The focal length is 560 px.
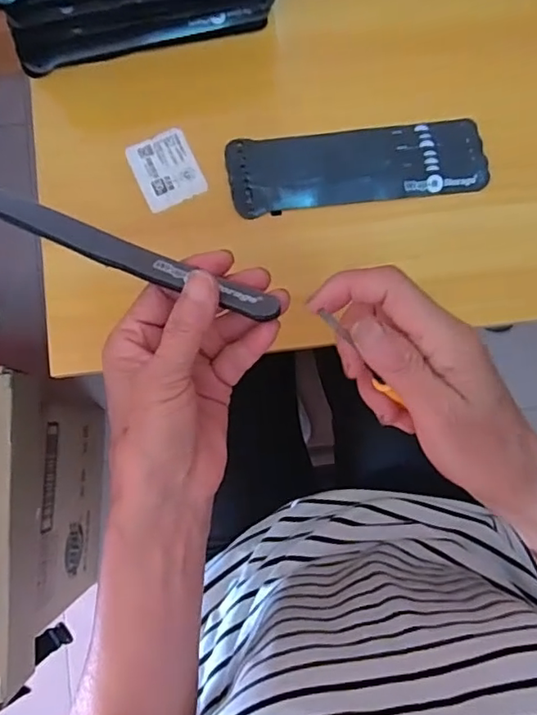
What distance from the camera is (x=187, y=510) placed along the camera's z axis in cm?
26.7

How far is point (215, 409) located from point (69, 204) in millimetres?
303

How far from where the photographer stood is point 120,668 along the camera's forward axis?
27.7cm

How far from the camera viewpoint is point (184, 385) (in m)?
0.25

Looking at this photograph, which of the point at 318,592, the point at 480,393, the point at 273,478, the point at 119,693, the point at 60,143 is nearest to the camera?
the point at 480,393

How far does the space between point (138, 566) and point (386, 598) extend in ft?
0.47

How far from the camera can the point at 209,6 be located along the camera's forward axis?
0.43m

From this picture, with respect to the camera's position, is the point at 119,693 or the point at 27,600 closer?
the point at 119,693

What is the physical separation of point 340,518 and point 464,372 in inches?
9.30

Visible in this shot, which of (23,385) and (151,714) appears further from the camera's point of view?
(23,385)

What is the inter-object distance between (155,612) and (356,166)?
0.35 metres

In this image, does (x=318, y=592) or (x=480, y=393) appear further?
(x=318, y=592)

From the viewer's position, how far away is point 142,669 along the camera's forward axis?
281 mm

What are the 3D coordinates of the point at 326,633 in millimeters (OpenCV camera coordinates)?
(30, 144, 290)

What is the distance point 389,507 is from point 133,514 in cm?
25.8

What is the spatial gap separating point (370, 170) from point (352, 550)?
11.57 inches

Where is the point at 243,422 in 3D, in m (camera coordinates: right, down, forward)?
(-0.025, 0.064, 0.545)

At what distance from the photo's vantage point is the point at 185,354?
25.4cm

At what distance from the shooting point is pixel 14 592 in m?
0.55

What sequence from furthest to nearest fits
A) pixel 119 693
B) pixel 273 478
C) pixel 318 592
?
pixel 273 478 > pixel 318 592 > pixel 119 693

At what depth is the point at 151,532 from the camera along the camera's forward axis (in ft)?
0.84

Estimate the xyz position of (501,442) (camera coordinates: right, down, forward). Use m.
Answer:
(0.099, 0.036, 0.236)

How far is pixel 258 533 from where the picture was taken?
1.517 ft
